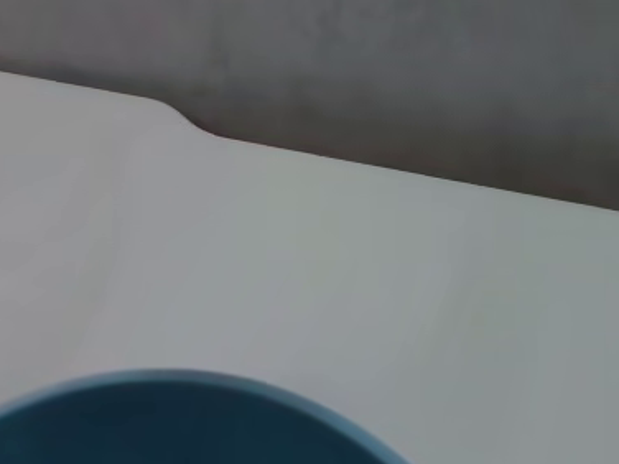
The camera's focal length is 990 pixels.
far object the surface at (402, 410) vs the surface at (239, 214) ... The surface at (239, 214)
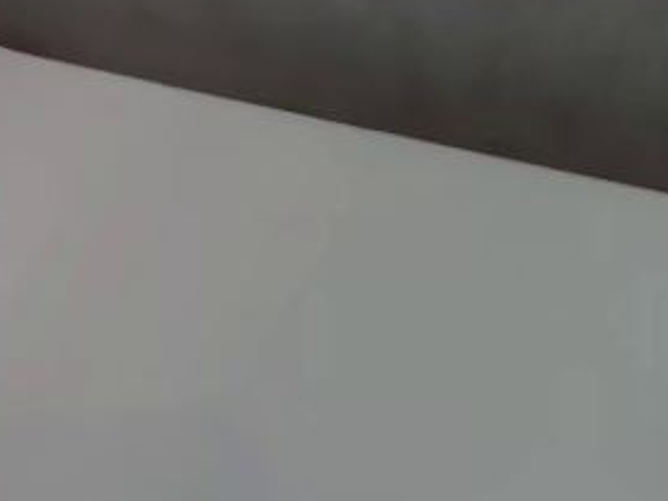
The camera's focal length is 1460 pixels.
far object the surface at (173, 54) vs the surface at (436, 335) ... The surface at (173, 54)
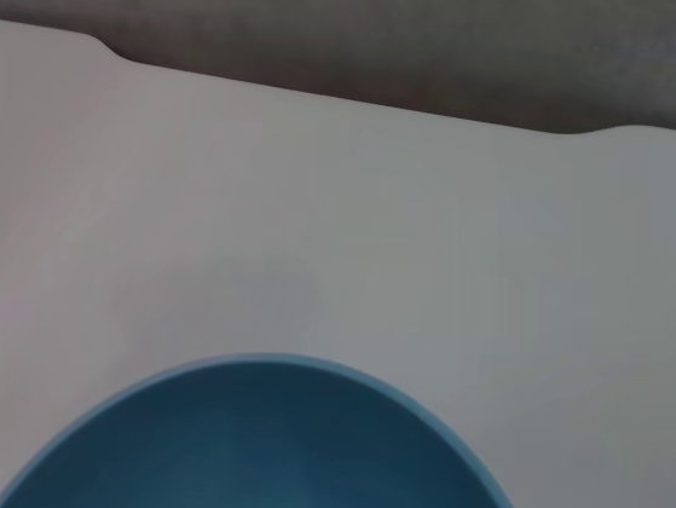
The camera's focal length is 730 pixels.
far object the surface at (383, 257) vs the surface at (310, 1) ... The surface at (310, 1)
